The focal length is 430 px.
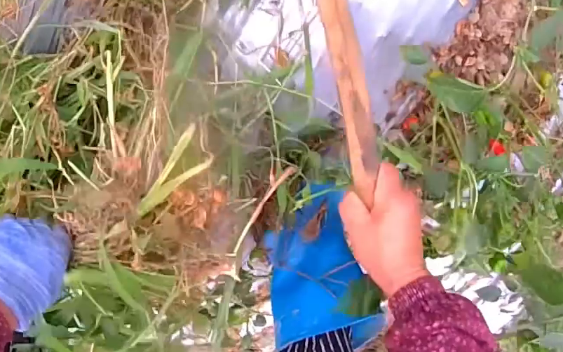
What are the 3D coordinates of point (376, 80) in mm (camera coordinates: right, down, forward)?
(121, -118, 520)

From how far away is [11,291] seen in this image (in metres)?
0.317

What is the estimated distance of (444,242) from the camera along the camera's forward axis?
1.468 feet

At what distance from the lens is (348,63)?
0.362 meters

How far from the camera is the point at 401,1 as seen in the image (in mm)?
441

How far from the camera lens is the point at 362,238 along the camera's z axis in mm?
396

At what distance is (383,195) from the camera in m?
0.385

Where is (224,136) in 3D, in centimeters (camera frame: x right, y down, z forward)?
(-6.8, -4.7, 50.8)

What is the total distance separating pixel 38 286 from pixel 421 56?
47.6 cm

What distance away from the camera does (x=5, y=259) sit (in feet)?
1.075

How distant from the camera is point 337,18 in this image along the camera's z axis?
1.140 ft

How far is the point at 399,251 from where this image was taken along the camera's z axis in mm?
370

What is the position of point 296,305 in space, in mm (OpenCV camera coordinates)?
(21, 149, 488)
